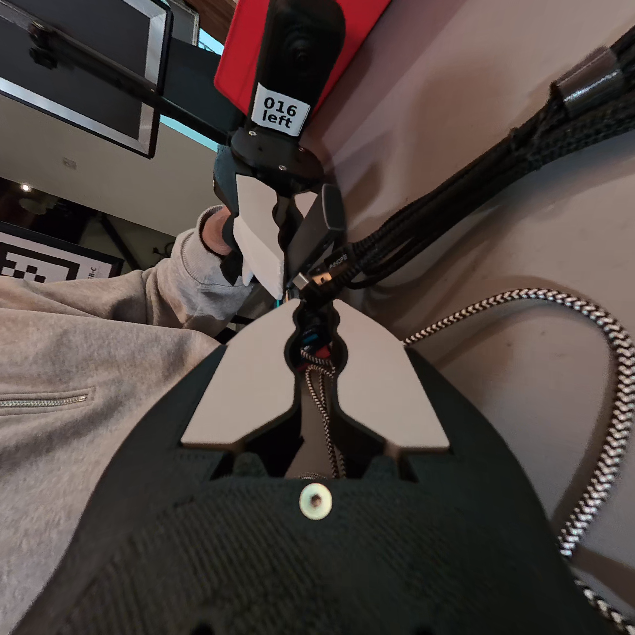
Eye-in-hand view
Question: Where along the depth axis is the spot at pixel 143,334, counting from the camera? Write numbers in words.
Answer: thirty-three centimetres

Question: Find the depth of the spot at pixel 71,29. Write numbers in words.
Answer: forty-three centimetres

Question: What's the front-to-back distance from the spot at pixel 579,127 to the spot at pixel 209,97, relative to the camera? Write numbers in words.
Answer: eighty-nine centimetres

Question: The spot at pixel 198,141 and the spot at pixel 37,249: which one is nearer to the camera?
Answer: the spot at pixel 37,249

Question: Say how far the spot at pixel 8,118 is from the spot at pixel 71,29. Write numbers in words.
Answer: four hundred sixty-three centimetres

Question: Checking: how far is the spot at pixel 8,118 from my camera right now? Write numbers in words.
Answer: three hundred fifteen centimetres

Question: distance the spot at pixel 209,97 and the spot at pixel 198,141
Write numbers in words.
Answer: three hundred seventeen centimetres

